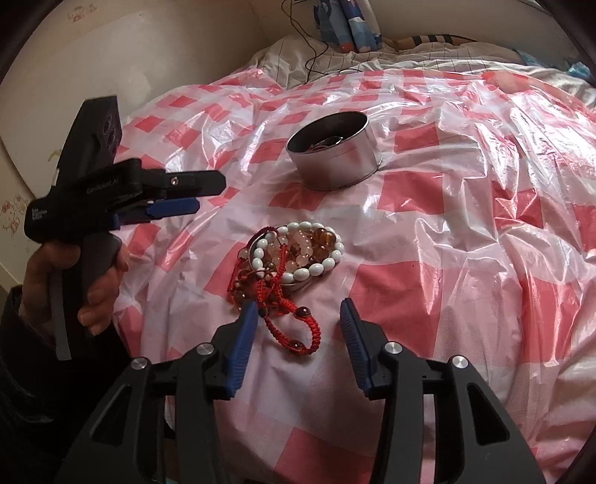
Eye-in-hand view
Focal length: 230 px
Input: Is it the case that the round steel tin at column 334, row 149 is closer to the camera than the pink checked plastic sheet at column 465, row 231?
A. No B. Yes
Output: A
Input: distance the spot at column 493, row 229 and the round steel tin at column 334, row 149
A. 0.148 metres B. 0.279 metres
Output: A
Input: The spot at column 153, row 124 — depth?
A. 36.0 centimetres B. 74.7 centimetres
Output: A
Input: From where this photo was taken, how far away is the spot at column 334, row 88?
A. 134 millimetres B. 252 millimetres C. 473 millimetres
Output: C
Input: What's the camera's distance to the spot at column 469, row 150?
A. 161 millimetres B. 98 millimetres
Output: A
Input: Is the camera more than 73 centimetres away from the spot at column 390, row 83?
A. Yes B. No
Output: B
